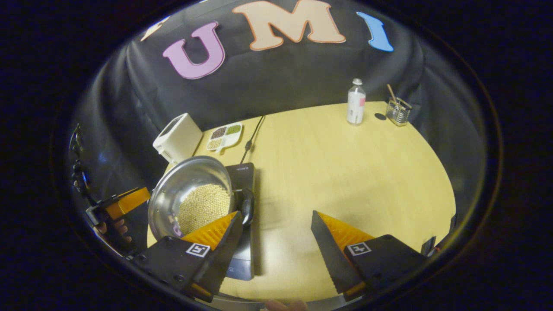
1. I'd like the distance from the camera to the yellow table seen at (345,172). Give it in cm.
Approximately 33.8 cm.
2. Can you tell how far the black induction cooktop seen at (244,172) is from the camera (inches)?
The depth is 13.6 in.
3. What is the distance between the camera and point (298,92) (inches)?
Roughly 20.5 in.
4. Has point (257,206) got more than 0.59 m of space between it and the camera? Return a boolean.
False
